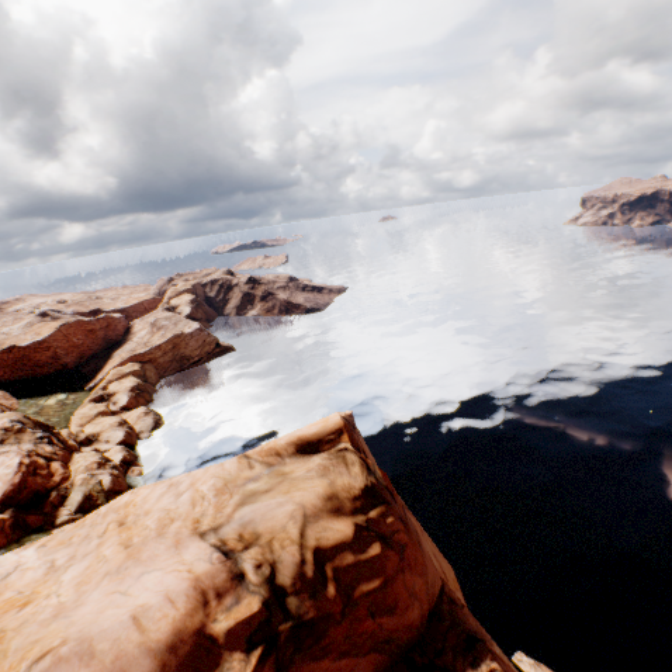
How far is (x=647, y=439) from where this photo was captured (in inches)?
1826

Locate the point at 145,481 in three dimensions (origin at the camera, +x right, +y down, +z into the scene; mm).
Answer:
(-21982, 16981, 50740)

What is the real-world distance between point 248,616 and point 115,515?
6614 millimetres

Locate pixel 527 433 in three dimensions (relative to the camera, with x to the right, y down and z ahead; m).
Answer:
(21.47, 11.21, 50.18)

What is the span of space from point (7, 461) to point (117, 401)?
2595 centimetres

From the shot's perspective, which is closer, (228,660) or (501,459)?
(228,660)

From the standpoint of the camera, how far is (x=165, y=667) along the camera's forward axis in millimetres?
9163

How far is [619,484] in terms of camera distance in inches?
1597

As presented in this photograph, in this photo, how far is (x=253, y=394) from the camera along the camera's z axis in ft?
231

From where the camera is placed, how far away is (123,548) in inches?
498

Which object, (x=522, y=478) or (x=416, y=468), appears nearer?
(x=522, y=478)

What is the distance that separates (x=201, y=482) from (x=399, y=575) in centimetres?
707

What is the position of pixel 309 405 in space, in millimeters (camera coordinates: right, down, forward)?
(-3799, 10278, 63954)

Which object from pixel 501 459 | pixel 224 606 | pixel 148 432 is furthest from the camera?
pixel 148 432

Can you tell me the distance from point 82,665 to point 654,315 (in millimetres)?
94742

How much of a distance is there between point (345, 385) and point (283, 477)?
53631 millimetres

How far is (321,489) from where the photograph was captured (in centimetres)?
1480

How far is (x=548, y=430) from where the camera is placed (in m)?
50.2

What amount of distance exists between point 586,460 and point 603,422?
8.32 metres

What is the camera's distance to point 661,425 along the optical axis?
48395mm

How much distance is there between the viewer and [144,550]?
1229 cm

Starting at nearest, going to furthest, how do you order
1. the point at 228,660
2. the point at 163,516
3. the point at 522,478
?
the point at 228,660 < the point at 163,516 < the point at 522,478

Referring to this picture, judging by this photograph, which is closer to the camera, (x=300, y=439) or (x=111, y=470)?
(x=300, y=439)
